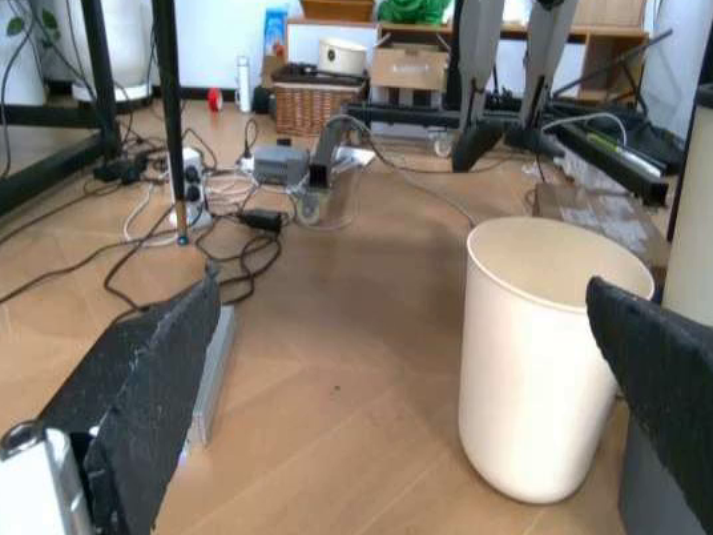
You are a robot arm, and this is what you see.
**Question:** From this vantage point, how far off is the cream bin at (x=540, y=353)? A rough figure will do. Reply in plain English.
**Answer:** 48 centimeters or so.

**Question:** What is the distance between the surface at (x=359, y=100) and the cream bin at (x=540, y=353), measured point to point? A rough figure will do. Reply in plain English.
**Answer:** Estimated: 166 centimeters.

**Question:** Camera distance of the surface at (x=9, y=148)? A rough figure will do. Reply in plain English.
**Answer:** Somewhere near 175 centimeters.

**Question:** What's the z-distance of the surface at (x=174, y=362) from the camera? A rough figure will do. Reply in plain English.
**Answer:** I'd say 9 centimeters.

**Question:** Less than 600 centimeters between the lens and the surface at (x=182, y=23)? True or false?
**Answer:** True

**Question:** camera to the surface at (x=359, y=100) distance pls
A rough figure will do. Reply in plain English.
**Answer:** 199 centimeters, roughly.

